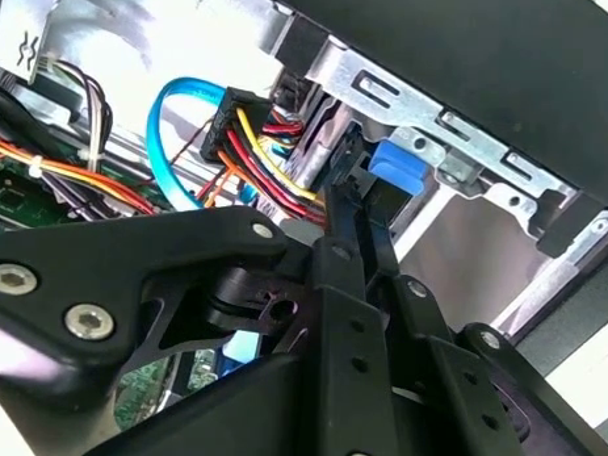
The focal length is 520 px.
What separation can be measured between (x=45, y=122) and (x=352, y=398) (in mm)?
293

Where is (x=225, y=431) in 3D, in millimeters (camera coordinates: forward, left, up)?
(69, 11, -27)

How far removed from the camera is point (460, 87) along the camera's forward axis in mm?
128

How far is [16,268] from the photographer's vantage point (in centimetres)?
7.3

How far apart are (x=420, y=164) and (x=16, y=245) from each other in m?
0.11

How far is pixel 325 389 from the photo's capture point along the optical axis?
7.4cm

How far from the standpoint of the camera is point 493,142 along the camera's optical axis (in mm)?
138

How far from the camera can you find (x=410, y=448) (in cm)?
8.0

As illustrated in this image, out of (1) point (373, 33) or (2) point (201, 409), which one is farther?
(1) point (373, 33)

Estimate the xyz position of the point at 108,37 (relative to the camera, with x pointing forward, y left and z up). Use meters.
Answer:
(0.293, 0.108, 0.105)

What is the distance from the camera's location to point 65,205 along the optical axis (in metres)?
0.32

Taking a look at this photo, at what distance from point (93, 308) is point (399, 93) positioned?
0.09 meters

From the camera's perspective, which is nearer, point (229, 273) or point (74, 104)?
point (229, 273)

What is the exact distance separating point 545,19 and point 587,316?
93 millimetres

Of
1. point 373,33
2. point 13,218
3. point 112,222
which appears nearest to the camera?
point 112,222

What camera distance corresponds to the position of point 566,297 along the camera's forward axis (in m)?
0.16

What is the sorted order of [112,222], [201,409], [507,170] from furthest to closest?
[507,170] > [112,222] > [201,409]

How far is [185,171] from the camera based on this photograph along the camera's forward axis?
330mm

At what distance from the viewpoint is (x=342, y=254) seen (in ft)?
0.42

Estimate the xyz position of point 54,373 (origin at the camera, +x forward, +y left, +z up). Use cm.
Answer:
(6.6, 3.2, -1.9)

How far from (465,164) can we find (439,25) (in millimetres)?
46

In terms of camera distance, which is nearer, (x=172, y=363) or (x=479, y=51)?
(x=479, y=51)

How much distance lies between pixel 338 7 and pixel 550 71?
53mm
